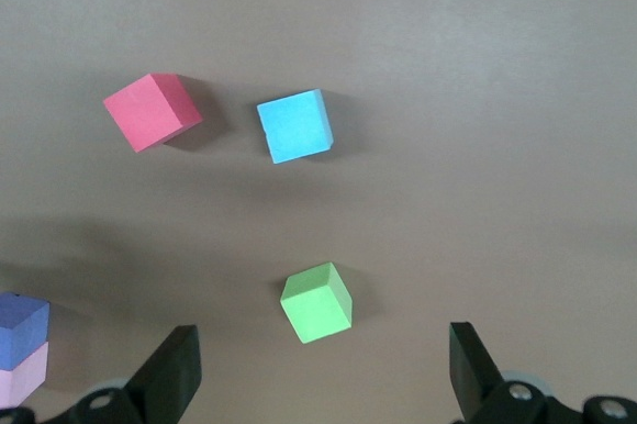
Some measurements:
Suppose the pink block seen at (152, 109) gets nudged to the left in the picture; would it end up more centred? no
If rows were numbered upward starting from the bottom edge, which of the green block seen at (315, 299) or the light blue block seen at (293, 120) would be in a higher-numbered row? the light blue block
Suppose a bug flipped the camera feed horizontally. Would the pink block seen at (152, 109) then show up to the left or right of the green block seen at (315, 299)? right
